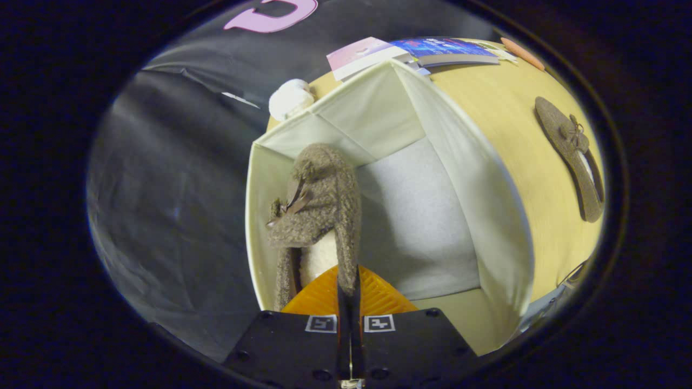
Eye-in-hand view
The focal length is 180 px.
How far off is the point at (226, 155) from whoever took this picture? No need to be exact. 52 cm or so.
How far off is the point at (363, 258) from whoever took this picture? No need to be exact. 24 cm or so.
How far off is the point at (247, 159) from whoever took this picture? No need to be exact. 61 cm or so.
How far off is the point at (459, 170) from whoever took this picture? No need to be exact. 13 cm or so.
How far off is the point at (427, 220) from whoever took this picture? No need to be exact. 20 cm or so.
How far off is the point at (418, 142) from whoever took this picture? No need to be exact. 22 cm or so.
